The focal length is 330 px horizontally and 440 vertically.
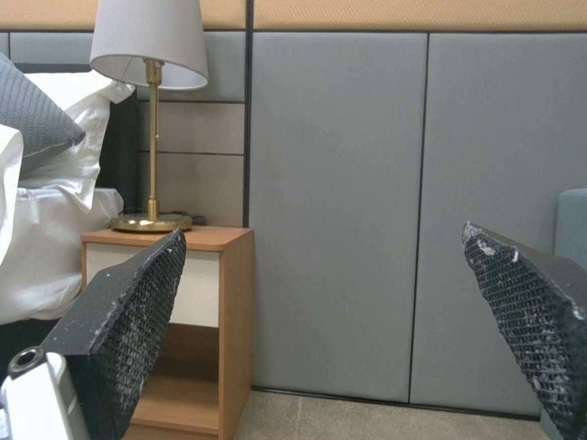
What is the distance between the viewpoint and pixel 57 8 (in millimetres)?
1019

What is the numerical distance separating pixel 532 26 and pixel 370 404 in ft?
3.229

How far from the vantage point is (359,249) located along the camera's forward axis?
102.2 centimetres

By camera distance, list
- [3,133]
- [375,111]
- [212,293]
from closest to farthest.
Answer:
[3,133]
[212,293]
[375,111]

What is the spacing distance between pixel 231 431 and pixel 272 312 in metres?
0.292

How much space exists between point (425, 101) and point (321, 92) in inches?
12.14

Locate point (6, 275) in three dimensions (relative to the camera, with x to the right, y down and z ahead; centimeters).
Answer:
(-55.6, 8.1, 62.7)

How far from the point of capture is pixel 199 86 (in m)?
0.942

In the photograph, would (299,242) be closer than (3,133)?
No

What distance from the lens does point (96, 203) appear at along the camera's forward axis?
833 mm

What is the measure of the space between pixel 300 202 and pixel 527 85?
27.87 inches

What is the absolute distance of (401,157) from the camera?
0.990m

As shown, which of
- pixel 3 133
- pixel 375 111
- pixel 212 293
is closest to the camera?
pixel 3 133

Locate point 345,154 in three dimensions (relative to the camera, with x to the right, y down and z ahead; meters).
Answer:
(0.157, -0.149, 1.002)

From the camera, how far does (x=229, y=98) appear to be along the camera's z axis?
1019 mm

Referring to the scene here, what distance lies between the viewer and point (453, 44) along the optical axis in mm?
950

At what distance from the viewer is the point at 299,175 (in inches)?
40.06

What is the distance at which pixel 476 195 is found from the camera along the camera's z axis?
97.9 cm

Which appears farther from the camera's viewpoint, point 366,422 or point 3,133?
point 366,422

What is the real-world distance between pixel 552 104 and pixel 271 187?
841 mm

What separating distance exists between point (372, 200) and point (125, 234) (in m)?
0.689

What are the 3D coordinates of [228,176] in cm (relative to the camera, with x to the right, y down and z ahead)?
(-20.3, -10.2, 102.7)

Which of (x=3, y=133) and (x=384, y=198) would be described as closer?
(x=3, y=133)
